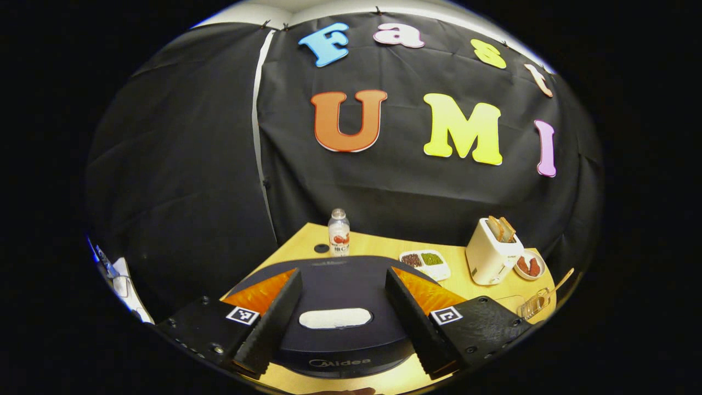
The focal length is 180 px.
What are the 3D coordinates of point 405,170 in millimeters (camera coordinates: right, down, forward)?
(210, -119, 620)

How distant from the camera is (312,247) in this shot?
59.4 centimetres

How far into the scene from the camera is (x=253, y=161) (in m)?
0.740

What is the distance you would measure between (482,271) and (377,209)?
1.572 feet

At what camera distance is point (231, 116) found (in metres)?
0.587

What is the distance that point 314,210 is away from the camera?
30.94 inches

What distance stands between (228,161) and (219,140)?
12.0 centimetres

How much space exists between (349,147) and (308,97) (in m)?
0.310

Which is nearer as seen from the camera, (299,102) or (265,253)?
(299,102)

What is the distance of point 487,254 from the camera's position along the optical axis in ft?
1.075

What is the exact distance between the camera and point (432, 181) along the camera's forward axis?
60.2 cm

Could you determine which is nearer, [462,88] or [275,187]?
[462,88]

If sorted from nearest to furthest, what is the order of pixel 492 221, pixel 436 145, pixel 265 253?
pixel 492 221 → pixel 436 145 → pixel 265 253

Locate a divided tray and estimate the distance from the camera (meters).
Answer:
(424, 260), 0.465 meters

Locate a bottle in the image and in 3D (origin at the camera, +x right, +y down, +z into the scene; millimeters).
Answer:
(338, 233), at (-30, 108, 468)

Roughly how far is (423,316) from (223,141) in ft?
2.891

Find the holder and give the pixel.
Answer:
(533, 309)

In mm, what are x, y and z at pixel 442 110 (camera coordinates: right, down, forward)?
(342, -367, 501)

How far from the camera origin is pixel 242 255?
77.4cm

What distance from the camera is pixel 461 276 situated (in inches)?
15.93

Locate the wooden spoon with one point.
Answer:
[565, 278]
